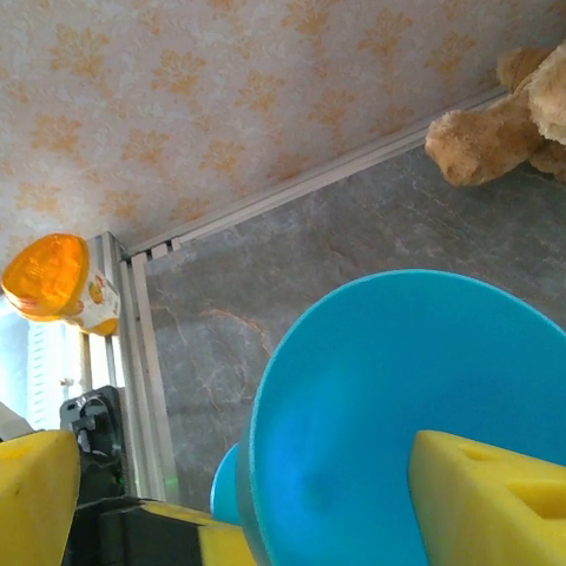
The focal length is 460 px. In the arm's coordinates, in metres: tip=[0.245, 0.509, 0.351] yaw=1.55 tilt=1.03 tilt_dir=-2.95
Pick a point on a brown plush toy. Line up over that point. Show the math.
Brown plush toy: pixel (553, 123)
Going straight down, the gripper lands at: (291, 478)
Gap right in the picture ≈ 0.167 m
Gap up in the picture ≈ 0.242 m
Picture right, in the arm's axes = (cos(yaw), sin(yaw)) = (cos(1.55), sin(1.55)) = (0.021, 1.000)
Picture up, in the arm's axes = (-sin(yaw), cos(yaw)) = (-1.000, 0.021)
Move = gap right · picture right + gap up · picture up = 0.167 · (0.021, 1.000) + 0.242 · (-1.000, 0.021) = (-0.238, 0.172) m
Goal = tip + move = (0.245, 0.509) + (-0.238, 0.172) = (0.007, 0.681) m
Distance to move = √((-0.238)² + 0.172²) = 0.294 m
Lined up already (within 0.02 m)? 0.294 ≥ 0.02, so no
